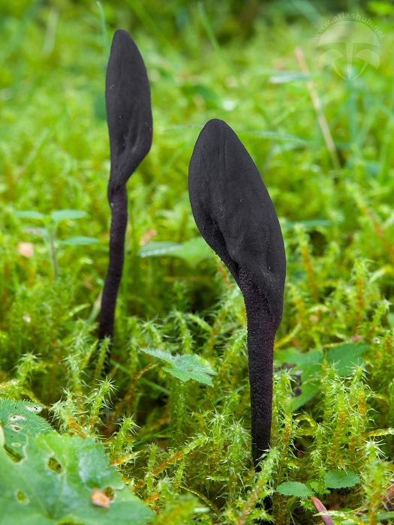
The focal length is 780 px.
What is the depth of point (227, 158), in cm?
12.5
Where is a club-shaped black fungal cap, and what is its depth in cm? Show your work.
Location: (243, 251)
Endpoints: (216, 119), (255, 464)
Size in pixels = √((255 − 216)² + (464 − 119)²) = 347 px
True size ≈ 5.7 cm
Distance = focal length × true size ÷ size in pixels = 780 × 5.7 ÷ 347 = 12.8 cm
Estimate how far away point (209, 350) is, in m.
0.172
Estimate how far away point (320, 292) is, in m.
0.200
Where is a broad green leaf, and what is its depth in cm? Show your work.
Location: (184, 366)
Endpoints: (144, 349), (212, 380)
Size in pixels = √((212 − 144)² + (380 − 349)²) = 75 px
True size ≈ 1.4 cm
Distance = focal length × true size ÷ size in pixels = 780 × 1.4 ÷ 75 = 14.6 cm
